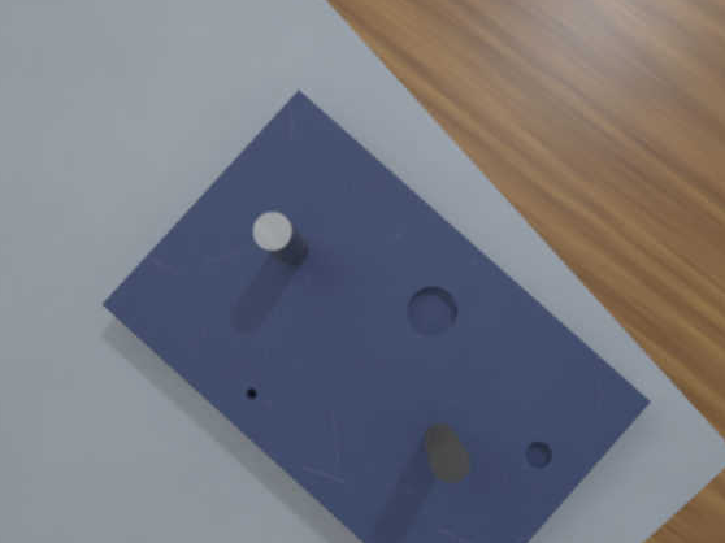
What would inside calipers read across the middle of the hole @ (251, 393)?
4 millimeters
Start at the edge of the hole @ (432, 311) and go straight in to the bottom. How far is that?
5 millimeters
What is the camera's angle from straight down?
6 deg
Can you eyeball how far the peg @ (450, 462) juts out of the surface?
58 millimeters
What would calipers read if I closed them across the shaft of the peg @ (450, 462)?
12 millimeters
